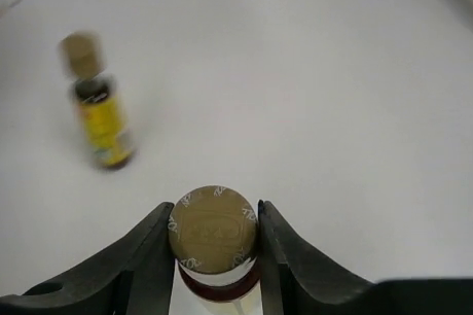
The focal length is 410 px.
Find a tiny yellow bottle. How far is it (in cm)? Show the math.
Position in the image: (101, 113)
Edge pixels: (76, 107), (114, 94)
Apparent size = sqrt((114 - 76)^2 + (107 - 94)^2) = 40 px
Physical size ≈ 3.4 cm
Depth = focal length * physical size / apparent size = 410 * 3.4 / 40 = 34.9 cm
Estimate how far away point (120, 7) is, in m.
0.55
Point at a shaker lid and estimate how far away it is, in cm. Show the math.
Position in the image: (213, 221)
Edge pixels: (212, 186), (212, 273)
Apparent size = 273 - 186 = 87 px
Physical size ≈ 2.6 cm
Depth = focal length * physical size / apparent size = 410 * 2.6 / 87 = 12.3 cm
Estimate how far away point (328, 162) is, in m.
0.43
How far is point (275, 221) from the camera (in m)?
0.12
